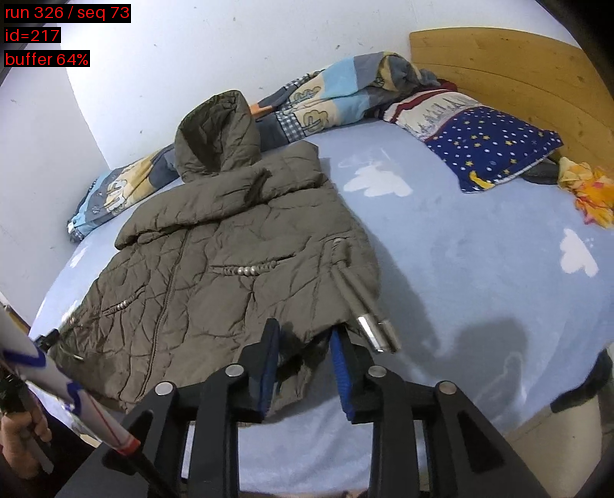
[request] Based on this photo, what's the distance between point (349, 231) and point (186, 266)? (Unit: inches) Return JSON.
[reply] {"answer_in": 9.3}
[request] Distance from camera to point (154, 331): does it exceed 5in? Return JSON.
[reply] {"answer": true}
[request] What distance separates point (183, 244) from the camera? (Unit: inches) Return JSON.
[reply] {"answer_in": 14.5}
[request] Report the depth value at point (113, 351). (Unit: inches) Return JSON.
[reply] {"answer_in": 9.6}
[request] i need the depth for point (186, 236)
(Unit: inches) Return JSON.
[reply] {"answer_in": 15.0}
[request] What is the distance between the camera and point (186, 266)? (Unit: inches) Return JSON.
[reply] {"answer_in": 12.7}
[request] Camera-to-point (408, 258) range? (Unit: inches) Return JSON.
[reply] {"answer_in": 10.7}
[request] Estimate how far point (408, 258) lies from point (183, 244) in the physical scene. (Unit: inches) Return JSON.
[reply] {"answer_in": 13.8}
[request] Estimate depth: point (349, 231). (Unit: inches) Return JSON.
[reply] {"answer_in": 10.7}
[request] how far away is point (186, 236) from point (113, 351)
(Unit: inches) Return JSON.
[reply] {"answer_in": 9.2}
